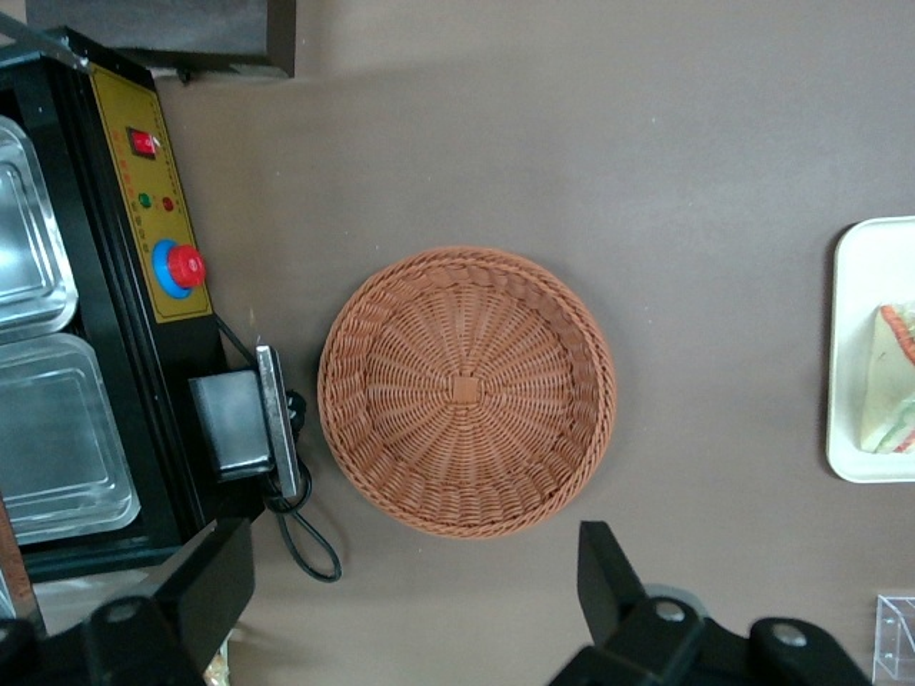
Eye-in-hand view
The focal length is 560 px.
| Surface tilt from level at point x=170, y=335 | 88 deg |
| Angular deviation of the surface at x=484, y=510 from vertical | 37 deg |
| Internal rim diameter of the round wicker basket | 0.272 metres |
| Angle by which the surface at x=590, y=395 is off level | 66 deg |
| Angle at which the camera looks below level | 79 deg |
